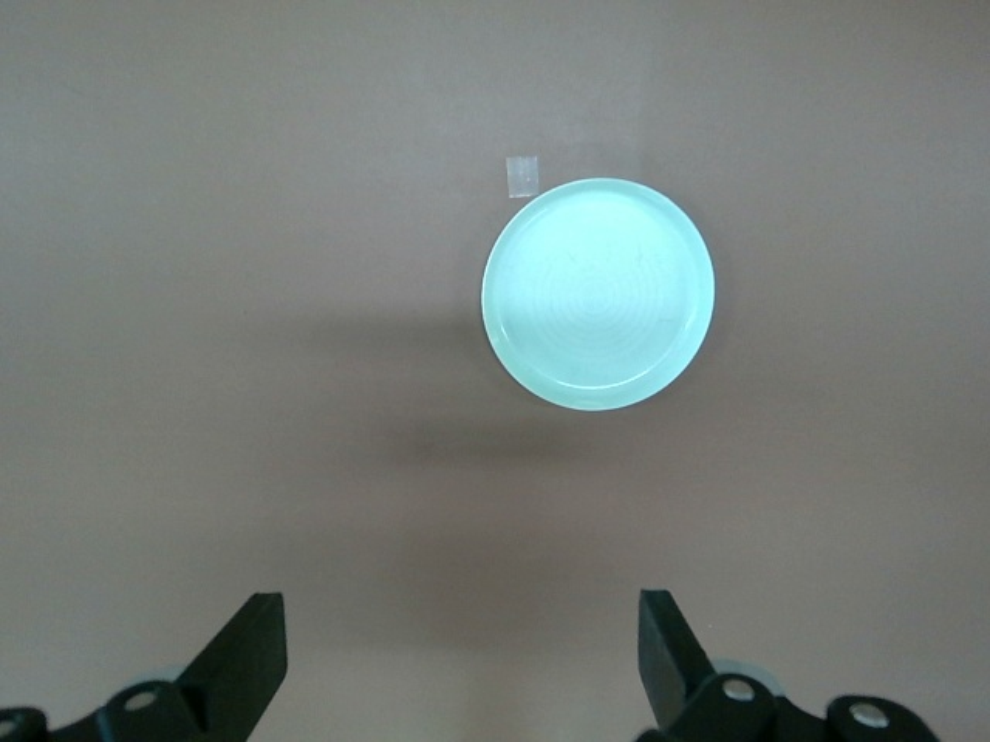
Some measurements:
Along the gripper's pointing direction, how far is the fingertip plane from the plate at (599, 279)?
33.1 centimeters
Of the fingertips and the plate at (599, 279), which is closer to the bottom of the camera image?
the fingertips
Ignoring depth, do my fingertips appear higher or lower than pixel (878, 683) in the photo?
higher
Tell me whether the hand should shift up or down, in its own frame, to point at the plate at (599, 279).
up
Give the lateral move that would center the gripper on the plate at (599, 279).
right by 9.0 centimeters
